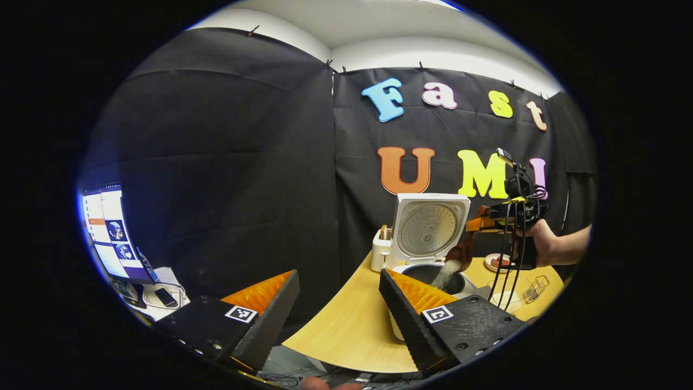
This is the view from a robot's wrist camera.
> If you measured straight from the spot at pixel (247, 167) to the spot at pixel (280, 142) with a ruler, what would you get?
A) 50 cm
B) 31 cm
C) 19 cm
C
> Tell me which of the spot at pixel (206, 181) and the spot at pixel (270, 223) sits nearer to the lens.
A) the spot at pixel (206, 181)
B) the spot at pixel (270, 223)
A
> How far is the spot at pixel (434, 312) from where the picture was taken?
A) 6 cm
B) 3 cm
A
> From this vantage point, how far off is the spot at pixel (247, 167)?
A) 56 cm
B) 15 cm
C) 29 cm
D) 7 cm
A
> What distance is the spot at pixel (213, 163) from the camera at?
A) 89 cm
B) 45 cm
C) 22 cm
B
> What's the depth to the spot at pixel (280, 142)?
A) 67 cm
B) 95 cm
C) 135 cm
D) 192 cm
A
